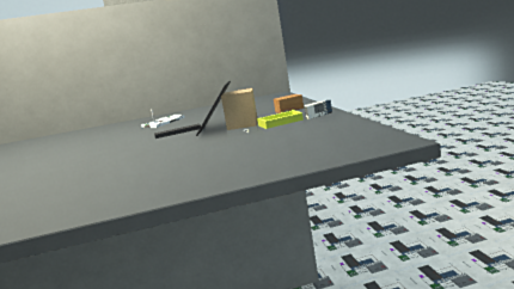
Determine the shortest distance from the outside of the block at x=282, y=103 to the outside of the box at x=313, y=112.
0.150 m.
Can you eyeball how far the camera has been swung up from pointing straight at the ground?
76 degrees.
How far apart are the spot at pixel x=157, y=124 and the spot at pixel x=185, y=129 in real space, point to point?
0.218 m.
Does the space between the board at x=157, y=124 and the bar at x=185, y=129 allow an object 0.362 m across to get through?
Nope.
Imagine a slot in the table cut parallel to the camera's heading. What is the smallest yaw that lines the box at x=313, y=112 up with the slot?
64 degrees.
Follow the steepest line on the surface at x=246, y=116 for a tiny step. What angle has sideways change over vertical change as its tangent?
0 degrees.
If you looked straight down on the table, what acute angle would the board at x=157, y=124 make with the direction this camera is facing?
35 degrees.
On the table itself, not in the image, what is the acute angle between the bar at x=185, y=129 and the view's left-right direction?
17 degrees.
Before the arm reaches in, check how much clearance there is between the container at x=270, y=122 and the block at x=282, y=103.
0.100 m.
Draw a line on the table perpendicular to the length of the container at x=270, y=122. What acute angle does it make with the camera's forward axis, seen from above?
20 degrees.
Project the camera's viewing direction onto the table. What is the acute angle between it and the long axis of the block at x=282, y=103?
70 degrees.
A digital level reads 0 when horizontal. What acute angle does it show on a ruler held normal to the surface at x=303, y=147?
90 degrees.
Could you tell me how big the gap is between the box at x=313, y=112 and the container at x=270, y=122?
0.011 m.
